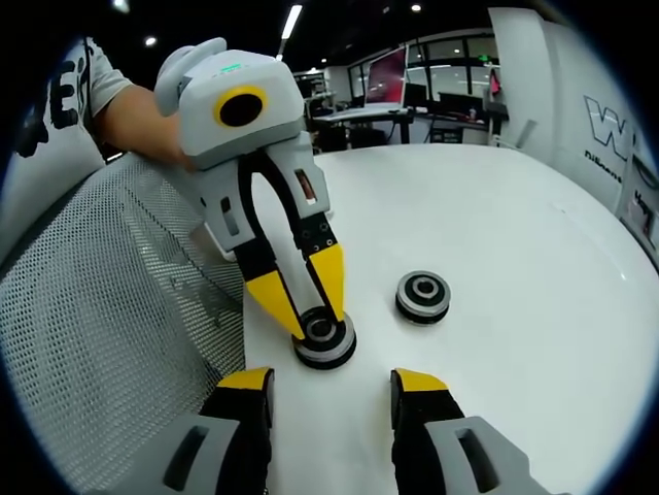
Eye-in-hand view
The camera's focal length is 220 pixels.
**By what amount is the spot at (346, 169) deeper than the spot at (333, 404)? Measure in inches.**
around 11.3 inches

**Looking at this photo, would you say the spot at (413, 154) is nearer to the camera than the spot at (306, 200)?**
nope

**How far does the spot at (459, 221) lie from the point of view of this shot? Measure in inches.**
around 9.2 inches

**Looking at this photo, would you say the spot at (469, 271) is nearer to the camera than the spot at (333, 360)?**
nope

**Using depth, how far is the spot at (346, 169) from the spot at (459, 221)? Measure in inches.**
around 9.8 inches

